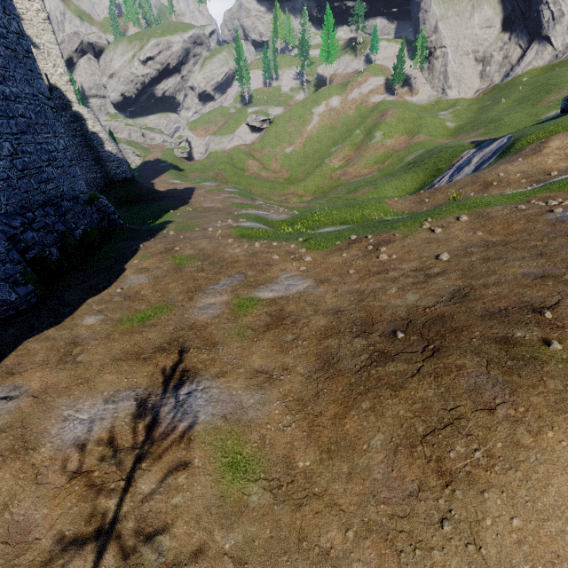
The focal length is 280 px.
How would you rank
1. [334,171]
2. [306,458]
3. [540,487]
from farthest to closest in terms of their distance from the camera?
[334,171] → [306,458] → [540,487]

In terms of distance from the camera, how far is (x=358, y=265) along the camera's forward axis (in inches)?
397

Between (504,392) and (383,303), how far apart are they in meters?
3.59

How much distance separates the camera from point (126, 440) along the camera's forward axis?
5523 mm

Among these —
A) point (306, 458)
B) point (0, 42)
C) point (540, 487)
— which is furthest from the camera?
point (0, 42)

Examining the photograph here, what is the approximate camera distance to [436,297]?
6859 mm

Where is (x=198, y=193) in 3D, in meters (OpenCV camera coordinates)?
(-11.24, -11.94, 37.28)

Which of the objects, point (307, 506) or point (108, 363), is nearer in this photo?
point (307, 506)

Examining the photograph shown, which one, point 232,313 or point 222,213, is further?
point 222,213

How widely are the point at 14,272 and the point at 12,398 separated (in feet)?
18.3

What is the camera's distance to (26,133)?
13.0 m

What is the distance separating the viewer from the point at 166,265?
12406 mm

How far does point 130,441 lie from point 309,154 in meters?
68.3

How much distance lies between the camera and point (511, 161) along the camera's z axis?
18109 mm

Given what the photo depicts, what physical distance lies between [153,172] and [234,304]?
57367 millimetres

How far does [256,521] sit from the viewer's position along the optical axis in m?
4.36

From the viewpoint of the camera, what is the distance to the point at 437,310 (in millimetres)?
6379

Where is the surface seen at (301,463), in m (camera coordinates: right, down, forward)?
(0.30, 3.07, 4.85)

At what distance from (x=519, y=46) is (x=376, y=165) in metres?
42.4

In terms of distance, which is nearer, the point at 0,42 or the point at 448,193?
the point at 0,42

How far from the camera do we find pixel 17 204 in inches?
463

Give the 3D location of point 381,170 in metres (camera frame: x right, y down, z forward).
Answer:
(17.21, -20.03, 50.28)

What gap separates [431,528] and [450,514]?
301 millimetres
